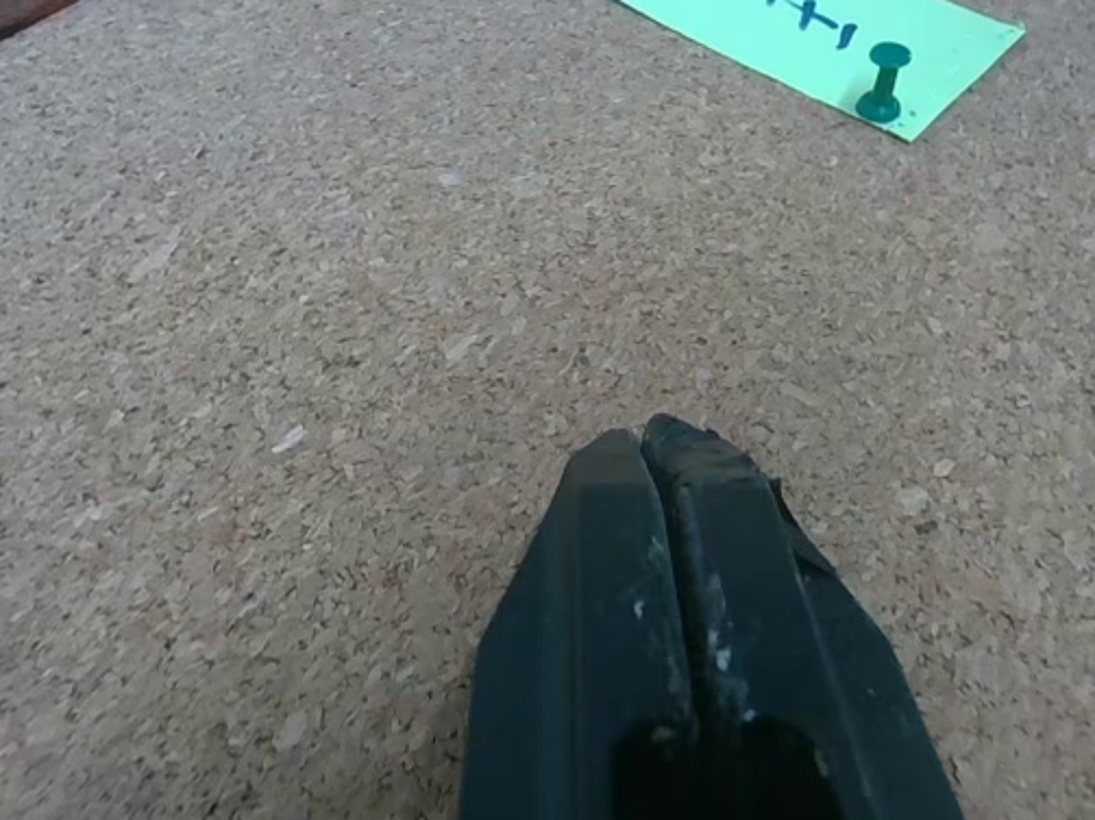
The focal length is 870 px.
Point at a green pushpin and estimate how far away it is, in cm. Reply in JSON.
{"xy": [878, 107], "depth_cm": 15.1}
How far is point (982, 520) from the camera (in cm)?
10.4
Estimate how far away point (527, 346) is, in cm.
11.9
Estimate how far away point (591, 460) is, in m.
0.09
